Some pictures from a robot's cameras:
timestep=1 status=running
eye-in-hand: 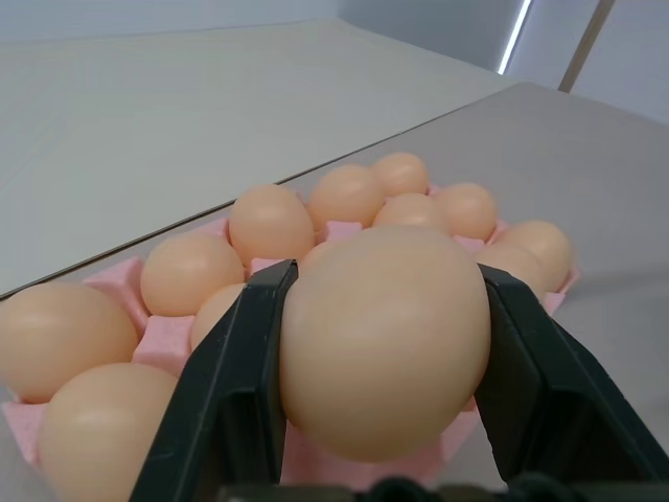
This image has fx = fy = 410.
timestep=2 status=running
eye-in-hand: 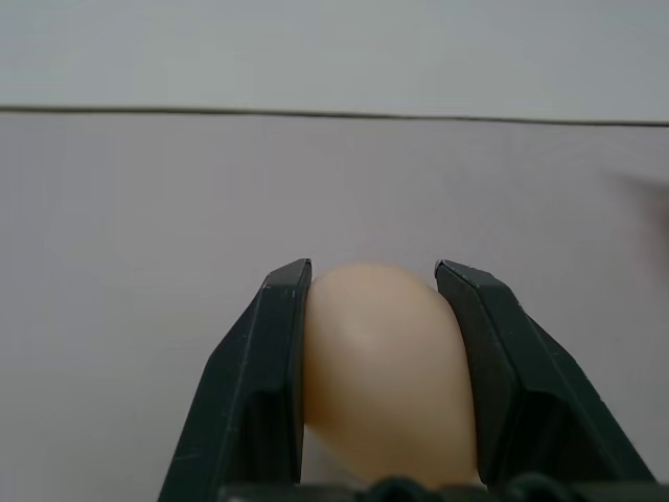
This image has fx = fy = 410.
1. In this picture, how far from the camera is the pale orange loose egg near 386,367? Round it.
7cm.
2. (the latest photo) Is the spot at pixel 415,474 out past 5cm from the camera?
yes
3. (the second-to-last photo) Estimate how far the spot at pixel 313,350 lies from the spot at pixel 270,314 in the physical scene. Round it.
Best guess: 1cm.
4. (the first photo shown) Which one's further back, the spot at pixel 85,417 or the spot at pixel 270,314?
Looks like the spot at pixel 85,417.
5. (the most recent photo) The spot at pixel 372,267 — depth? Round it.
Roughly 9cm from the viewpoint.
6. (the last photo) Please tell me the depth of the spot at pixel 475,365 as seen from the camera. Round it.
I'd estimate 7cm.
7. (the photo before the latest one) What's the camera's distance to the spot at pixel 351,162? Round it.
Around 32cm.
